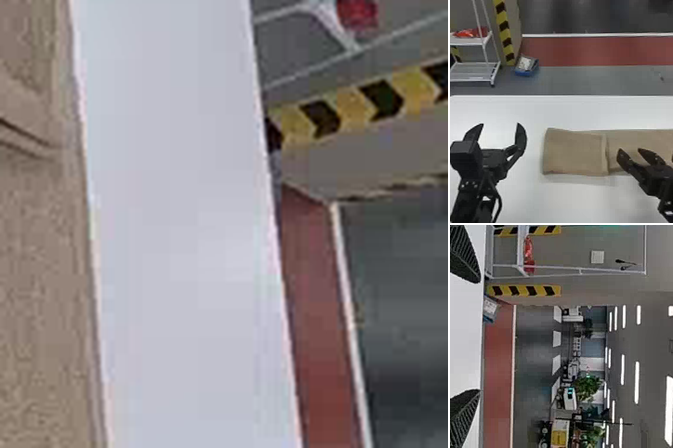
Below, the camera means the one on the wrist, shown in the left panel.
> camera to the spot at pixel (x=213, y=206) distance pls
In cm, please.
43.6 cm.
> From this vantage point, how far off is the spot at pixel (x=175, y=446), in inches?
13.9 in.
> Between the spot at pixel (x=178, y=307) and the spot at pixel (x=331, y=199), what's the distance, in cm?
264.0 cm.
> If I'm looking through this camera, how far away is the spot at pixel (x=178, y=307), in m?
0.381 m.
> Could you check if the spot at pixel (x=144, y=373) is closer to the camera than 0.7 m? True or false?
True.
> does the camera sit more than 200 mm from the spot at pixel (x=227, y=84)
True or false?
True.
